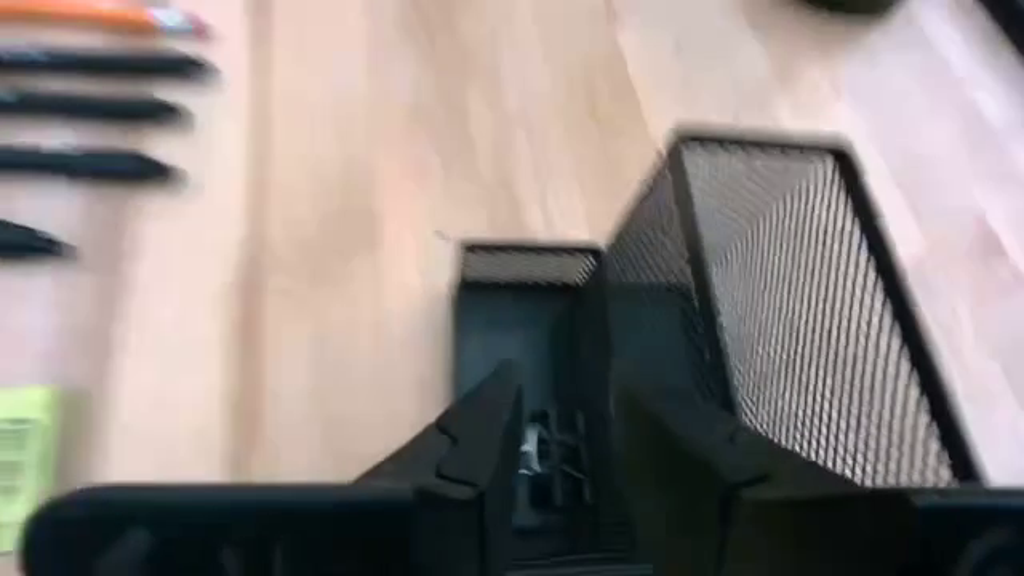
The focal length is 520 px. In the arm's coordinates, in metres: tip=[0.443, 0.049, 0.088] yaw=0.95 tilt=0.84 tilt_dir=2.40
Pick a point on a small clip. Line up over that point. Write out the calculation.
Small clip: at (546, 453)
Spot straight below the gripper: (509, 452)
Offset right in the image ~ 0.013 m
Offset up in the image ~ -0.001 m
Image right, in the arm's axes = (cos(yaw), sin(yaw)) = (cos(0.95), sin(0.95)) = (0.582, 0.813)
Image up, in the arm's axes = (-sin(yaw), cos(yaw)) = (-0.813, 0.582)
Move = offset right * image right + offset up * image up = 0.013 * (0.582, 0.813) + (-0.001) * (-0.813, 0.582) = (0.008, 0.010) m
Target = tip + move = (0.443, 0.049) + (0.008, 0.010) = (0.451, 0.059) m
Distance to move = sqrt(0.008**2 + 0.010**2) = 0.013 m
Lined up before moving (within 0.02 m)? 0.013 < 0.02, so yes
